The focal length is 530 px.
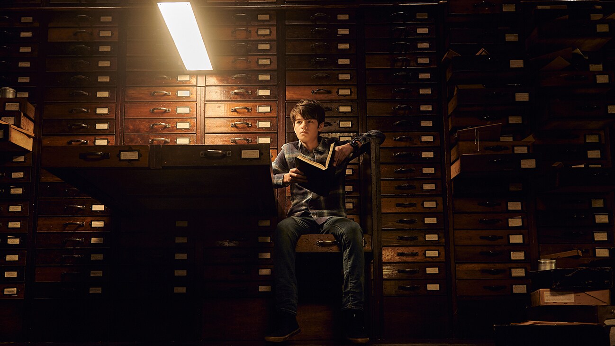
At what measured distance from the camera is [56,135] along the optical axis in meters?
3.91

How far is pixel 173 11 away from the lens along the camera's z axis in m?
3.13

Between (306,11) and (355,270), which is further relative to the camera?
(306,11)

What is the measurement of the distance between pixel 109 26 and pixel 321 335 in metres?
2.77

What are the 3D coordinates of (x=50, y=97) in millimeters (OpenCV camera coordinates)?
(-1914, -564, 3967)

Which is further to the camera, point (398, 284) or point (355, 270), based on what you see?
point (398, 284)

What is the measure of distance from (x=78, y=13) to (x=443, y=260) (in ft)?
10.8

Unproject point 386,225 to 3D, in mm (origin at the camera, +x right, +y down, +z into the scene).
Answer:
(564, 374, 3803)

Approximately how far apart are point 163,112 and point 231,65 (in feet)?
2.04

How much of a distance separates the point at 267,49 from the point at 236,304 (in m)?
1.89

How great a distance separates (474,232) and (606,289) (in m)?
0.92

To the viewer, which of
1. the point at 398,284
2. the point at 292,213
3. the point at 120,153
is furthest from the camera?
the point at 398,284

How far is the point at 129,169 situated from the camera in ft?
7.97

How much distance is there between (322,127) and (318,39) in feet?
3.56

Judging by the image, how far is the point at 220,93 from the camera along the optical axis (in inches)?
157

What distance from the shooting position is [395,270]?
146 inches

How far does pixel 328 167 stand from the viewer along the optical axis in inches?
103

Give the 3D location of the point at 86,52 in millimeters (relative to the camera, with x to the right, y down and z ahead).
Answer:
(-1664, -906, 4012)

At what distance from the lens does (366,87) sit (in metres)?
4.00

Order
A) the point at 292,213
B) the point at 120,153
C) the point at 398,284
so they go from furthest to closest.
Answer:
the point at 398,284 > the point at 292,213 > the point at 120,153

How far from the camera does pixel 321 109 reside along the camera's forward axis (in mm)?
3154

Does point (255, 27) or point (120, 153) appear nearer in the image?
point (120, 153)

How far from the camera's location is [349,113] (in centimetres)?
395
